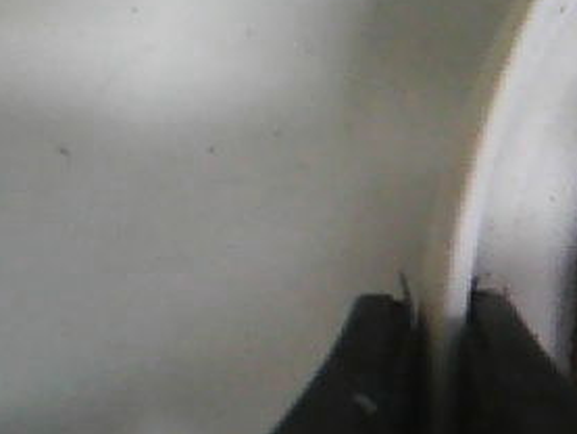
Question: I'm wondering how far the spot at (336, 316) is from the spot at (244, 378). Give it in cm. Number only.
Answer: 2.0

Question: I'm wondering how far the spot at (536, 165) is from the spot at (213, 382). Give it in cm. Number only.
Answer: 6.1

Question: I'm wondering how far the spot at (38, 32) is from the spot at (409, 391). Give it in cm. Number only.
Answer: 7.8

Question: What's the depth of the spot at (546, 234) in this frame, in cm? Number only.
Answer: 15.1

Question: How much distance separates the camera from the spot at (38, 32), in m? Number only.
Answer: 0.151

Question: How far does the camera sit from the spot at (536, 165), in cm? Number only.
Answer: 14.9

